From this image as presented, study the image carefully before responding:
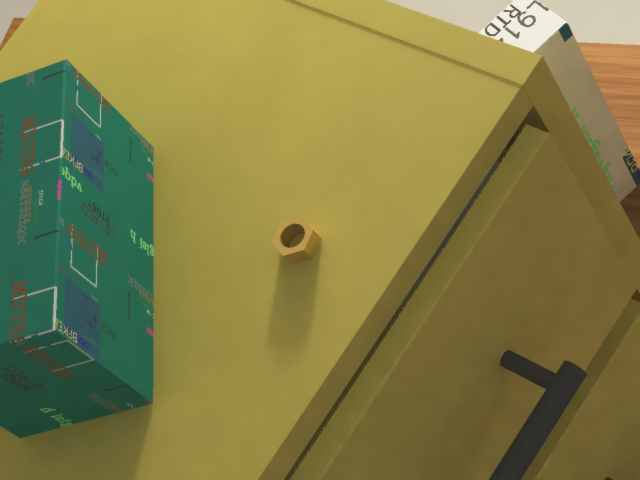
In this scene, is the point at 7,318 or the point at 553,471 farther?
the point at 553,471

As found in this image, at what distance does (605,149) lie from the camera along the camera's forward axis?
893mm

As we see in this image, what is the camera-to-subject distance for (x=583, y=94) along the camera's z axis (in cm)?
84.8

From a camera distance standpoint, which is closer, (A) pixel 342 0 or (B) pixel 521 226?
(B) pixel 521 226

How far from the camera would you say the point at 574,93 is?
0.842 meters

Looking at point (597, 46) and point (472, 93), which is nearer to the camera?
point (472, 93)

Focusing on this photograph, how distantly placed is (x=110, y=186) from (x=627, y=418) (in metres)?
0.304

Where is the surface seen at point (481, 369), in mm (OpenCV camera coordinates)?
(68, 54, 621)

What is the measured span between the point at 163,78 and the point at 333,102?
0.305 feet

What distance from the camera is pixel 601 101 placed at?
33.92 inches

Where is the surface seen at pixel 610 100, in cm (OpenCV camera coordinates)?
(19.2, -9.2, 97.6)

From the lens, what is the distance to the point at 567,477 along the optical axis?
723mm

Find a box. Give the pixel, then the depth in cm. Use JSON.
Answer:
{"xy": [72, 254], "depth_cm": 55.9}

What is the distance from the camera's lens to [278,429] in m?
0.558

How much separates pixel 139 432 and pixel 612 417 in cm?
26.5

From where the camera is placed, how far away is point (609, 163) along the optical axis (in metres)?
0.904

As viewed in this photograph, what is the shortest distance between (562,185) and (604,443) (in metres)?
0.183

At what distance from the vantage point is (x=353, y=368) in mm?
571
